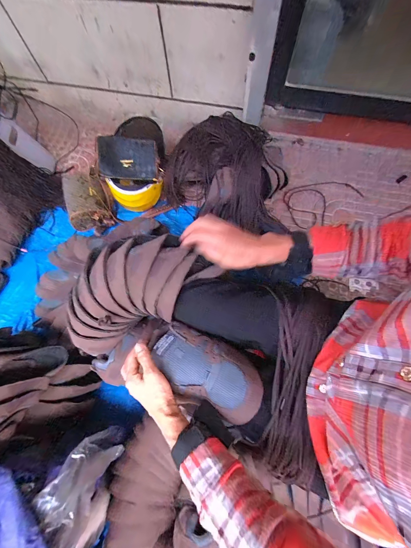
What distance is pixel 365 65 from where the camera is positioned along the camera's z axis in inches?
36.21

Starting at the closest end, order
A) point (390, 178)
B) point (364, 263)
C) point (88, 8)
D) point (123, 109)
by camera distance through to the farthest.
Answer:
1. point (364, 263)
2. point (88, 8)
3. point (390, 178)
4. point (123, 109)

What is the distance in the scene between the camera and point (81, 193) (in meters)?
0.88

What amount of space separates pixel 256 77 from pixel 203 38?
0.849ft

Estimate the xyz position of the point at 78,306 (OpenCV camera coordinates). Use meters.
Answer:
(-0.269, 0.068, 0.477)

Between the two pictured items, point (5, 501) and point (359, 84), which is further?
point (359, 84)

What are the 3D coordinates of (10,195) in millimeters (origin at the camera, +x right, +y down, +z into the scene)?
(-774, -314, 896)

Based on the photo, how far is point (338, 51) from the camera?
0.83 meters

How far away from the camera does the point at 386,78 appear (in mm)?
901

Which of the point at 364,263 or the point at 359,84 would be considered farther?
the point at 359,84

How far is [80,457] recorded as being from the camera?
0.47m

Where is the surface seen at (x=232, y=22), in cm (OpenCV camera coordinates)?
(8.8, -82.4, 74.0)

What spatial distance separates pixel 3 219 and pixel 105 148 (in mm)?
498

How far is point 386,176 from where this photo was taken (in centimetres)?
102.6

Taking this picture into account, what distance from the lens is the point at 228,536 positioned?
231 mm

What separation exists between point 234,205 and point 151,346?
629mm

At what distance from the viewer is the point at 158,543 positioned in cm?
49.6

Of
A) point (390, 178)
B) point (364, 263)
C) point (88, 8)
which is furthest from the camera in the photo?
point (390, 178)

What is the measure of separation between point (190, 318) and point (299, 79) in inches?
46.51

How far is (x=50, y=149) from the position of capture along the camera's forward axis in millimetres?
1107

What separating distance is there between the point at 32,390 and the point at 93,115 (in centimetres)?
131.5

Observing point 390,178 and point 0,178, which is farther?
point 390,178

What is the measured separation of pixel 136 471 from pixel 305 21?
1313mm
